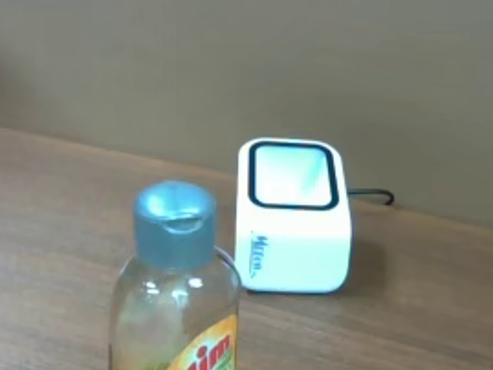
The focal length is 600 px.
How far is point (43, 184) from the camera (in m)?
0.614
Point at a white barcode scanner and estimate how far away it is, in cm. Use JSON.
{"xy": [292, 248], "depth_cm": 45.5}
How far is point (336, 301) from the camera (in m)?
0.466
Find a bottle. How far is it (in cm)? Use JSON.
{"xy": [175, 297], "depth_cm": 22.9}
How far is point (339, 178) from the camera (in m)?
0.502
